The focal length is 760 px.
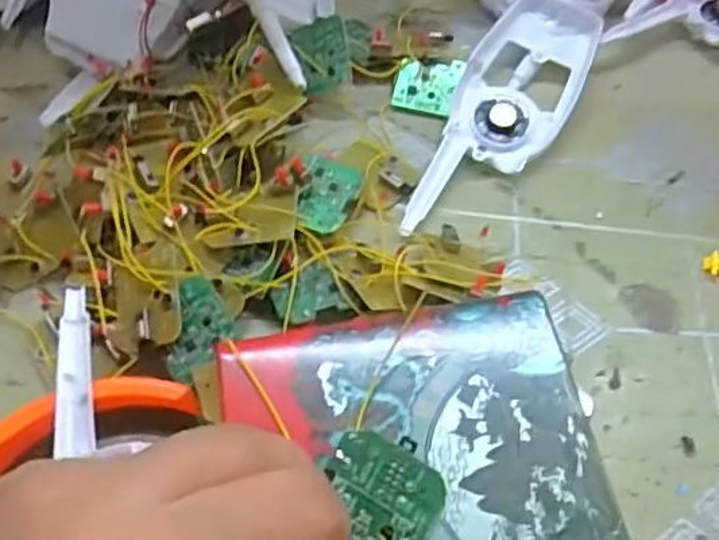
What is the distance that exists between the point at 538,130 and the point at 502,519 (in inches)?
9.71

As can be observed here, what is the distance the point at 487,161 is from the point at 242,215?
0.130 m

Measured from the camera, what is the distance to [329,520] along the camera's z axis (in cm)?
14.8

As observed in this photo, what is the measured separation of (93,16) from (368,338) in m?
0.256

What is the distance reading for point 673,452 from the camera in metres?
0.310

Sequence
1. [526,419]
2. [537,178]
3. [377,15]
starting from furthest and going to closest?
[377,15] > [537,178] > [526,419]

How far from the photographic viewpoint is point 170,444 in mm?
152

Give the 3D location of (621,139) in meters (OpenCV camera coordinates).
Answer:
(0.141, -0.070, 0.406)

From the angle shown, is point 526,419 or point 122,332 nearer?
point 526,419

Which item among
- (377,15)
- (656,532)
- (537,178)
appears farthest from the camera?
(377,15)

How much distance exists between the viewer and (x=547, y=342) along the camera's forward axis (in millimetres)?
235

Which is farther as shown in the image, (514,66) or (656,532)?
(514,66)

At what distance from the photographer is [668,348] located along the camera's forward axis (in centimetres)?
33.7

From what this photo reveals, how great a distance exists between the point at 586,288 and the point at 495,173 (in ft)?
0.259

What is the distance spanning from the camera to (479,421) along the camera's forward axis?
22.3 cm

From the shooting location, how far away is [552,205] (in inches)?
15.04

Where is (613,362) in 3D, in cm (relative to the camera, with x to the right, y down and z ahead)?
(11.2, 4.1, 33.4)

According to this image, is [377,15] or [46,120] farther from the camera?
[377,15]

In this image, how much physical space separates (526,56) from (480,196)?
0.098 metres

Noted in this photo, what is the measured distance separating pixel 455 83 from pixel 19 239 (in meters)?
0.239

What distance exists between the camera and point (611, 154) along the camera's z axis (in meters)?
0.400

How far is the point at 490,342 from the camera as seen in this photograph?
0.236 meters

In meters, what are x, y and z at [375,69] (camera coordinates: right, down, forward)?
(0.009, -0.115, 0.432)
